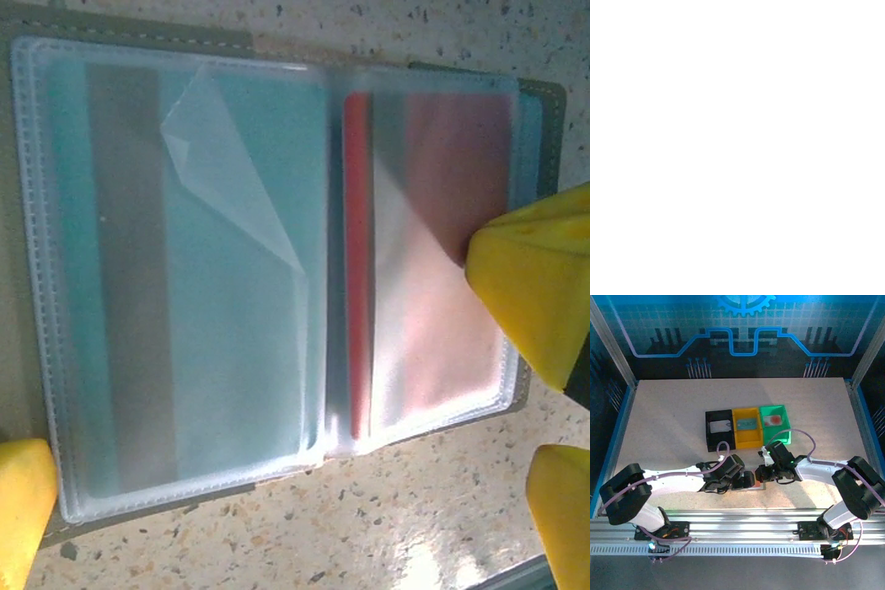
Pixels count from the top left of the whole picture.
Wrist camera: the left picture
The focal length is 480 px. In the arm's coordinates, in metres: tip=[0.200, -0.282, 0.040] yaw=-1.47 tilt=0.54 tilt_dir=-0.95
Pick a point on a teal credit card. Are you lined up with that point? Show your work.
Teal credit card: pixel (221, 319)
Going straight down, the gripper lands at: (248, 425)
Offset right in the picture ~ -0.005 m
Offset up in the picture ~ 0.026 m
Picture right, in the arm's axes = (cos(yaw), sin(yaw)) = (cos(-1.47), sin(-1.47)) = (0.101, -0.995)
Picture up, in the arm's axes = (-sin(yaw), cos(yaw)) = (0.995, 0.101)
Move = offset right * picture right + offset up * picture up = -0.005 * (0.101, -0.995) + 0.026 * (0.995, 0.101) = (0.025, 0.008) m
New position = tip + move = (0.200, -0.282) + (0.025, 0.008) = (0.225, -0.274) m
Length of the move = sqrt(0.025**2 + 0.008**2) = 0.026 m
Lined up (within 0.02 m)? 0.026 >= 0.02, so no
